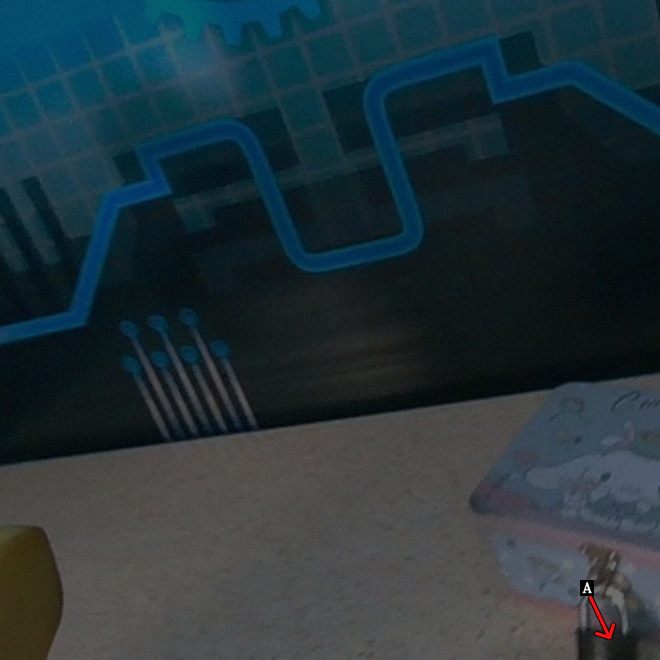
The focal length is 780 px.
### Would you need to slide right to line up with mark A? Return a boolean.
True

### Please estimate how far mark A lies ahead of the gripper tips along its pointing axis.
207 mm.

